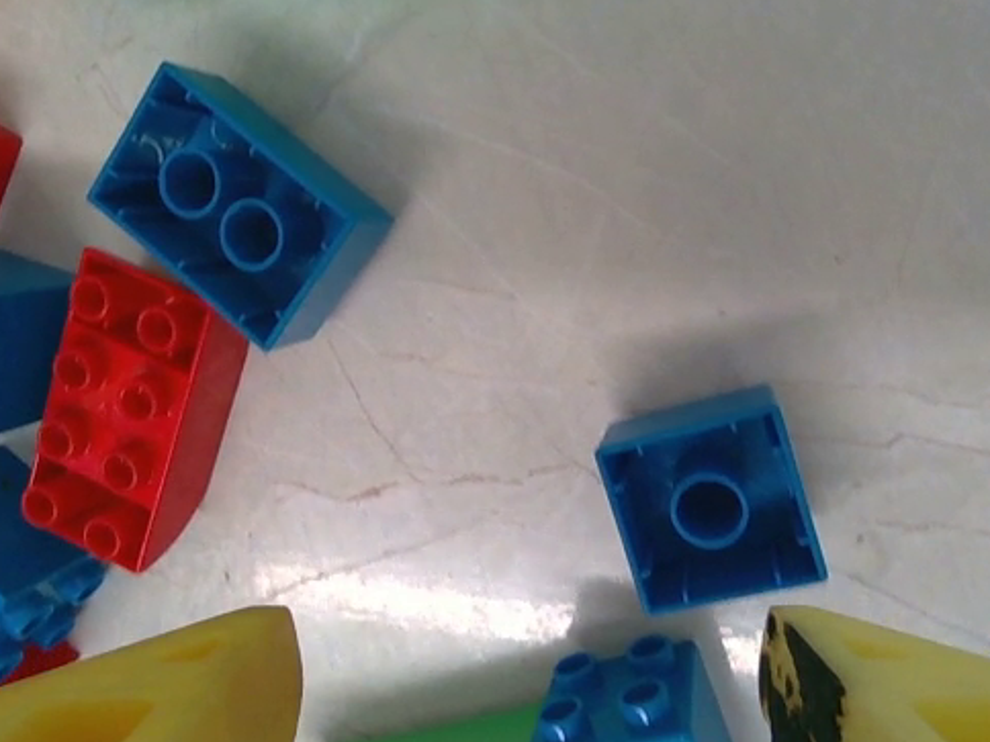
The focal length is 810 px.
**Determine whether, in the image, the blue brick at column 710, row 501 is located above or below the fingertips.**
The blue brick at column 710, row 501 appears above the fingertips in the image.

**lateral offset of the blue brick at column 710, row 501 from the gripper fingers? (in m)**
From here, 0.033 metres right.

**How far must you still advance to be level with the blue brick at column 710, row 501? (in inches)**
Roughly 1.9 inches ahead of the tips.

